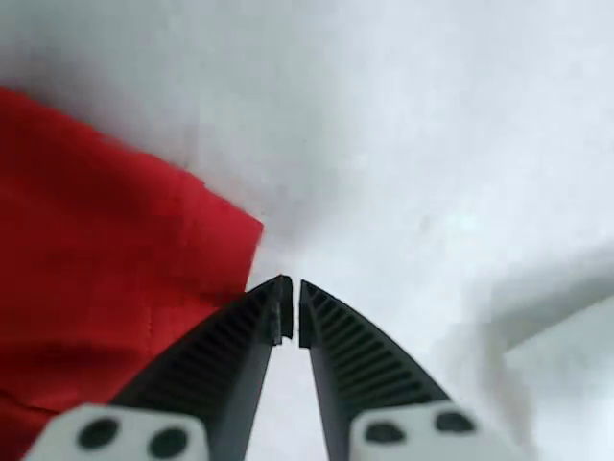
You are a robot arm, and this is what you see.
[request] Calculate the distance from the spot at 94,264 to the spot at 409,315. (Unit: cm) A rough figure will do.
[reply] Roughly 10cm
[request] Calculate the distance from the spot at 564,384 to the spot at 559,228. (Unit: cm) A rough figure will do.
[reply] Roughly 4cm
[request] Calculate the distance from the spot at 569,176 to the spot at 523,41. (Unit: cm) A rough figure will do.
[reply] Roughly 4cm
[request] Is the spot at 409,315 nearer to the camera than the spot at 559,228, or the other way round?
[reply] The spot at 559,228
[request] I want to know how far the spot at 94,264 is from the camera. (Unit: cm) A rough figure will do.
[reply] Roughly 14cm
[request] At what distance from the camera does the spot at 523,41 appear? (Unit: cm) A rough figure will do.
[reply] Roughly 10cm
[request] Guess how far the spot at 569,176 is from the lens. (Unit: cm) A rough figure will do.
[reply] Roughly 11cm
